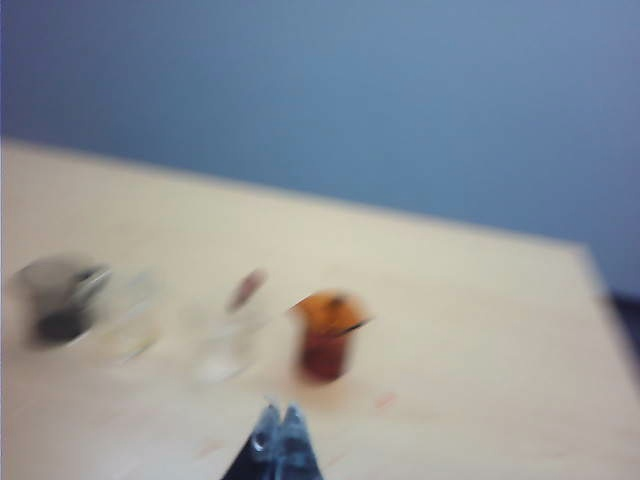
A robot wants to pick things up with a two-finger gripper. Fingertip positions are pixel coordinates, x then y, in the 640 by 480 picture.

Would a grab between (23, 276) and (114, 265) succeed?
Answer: No

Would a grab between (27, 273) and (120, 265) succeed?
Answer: No

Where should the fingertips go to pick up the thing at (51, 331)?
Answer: [[18, 294], [117, 285]]

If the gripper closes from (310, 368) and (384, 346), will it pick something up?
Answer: No

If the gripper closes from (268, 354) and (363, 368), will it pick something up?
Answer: No

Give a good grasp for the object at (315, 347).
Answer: [[281, 326], [369, 339]]

